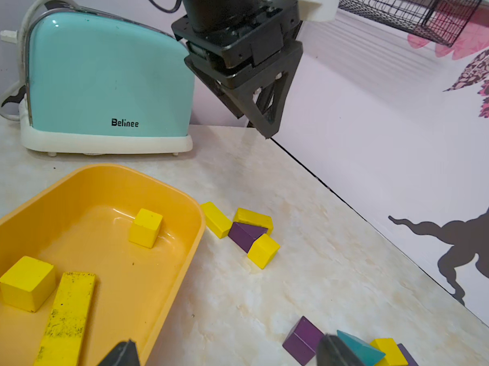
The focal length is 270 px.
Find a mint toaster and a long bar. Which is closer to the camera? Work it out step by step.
Mint toaster: at (106, 80), depth ≈ 39.8 cm
Long bar: at (64, 327), depth ≈ 23.1 cm
Compare the depths: 23.1 < 39.8
Closer: long bar
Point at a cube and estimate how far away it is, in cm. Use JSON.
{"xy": [146, 226], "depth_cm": 32.9}
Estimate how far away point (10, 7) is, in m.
0.428
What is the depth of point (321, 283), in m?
0.411
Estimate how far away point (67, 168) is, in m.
0.410
